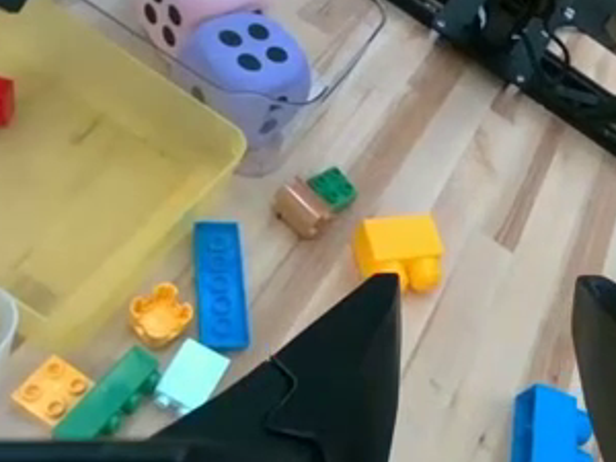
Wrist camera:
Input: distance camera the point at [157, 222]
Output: Around 51.5 centimeters
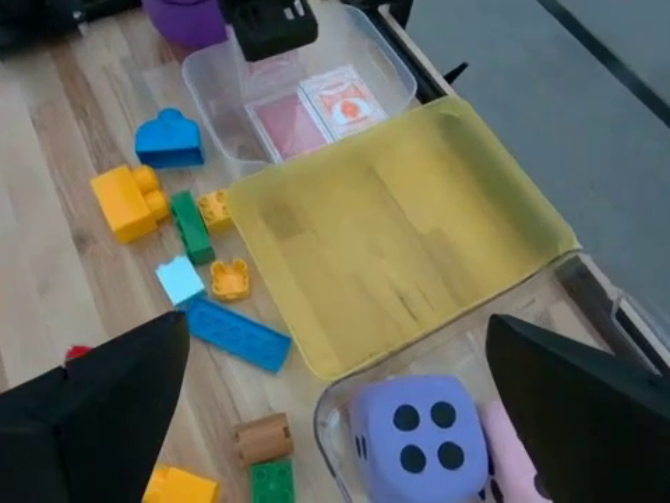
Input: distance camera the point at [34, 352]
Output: Around 37.4 centimeters
